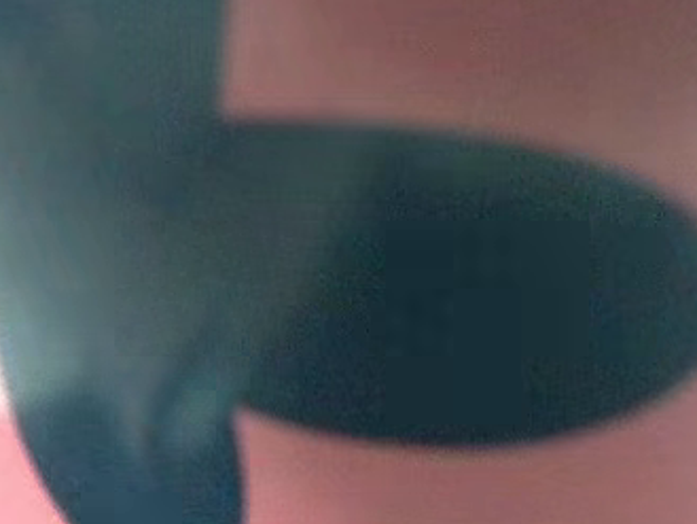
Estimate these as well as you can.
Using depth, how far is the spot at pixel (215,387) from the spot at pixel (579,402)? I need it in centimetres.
about 2.9 centimetres
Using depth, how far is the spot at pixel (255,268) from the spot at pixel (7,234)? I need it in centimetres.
about 2.1 centimetres
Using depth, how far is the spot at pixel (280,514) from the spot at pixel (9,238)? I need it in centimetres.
about 3.5 centimetres
